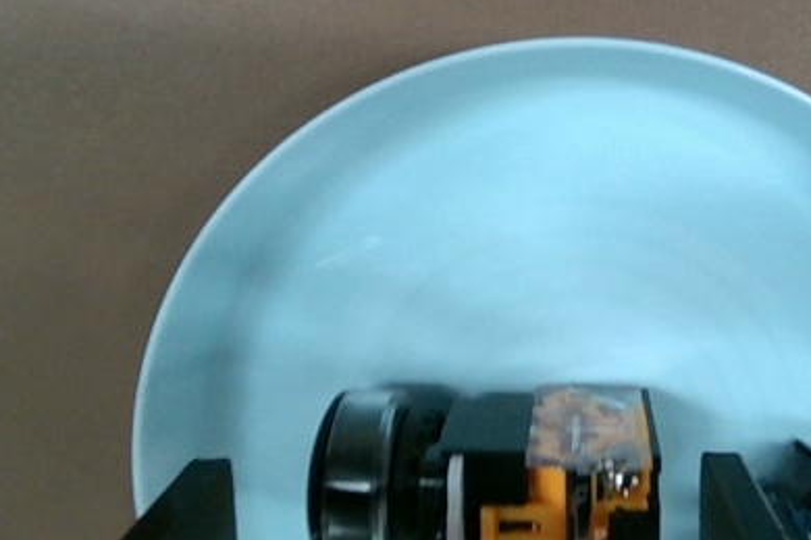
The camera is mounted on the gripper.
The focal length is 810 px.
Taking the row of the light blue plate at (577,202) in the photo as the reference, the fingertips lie below it.
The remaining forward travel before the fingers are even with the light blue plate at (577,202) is 0.5 in.
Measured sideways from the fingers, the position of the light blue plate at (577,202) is 0.9 in to the right.
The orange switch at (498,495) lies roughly 0.7 in from the fingertips.
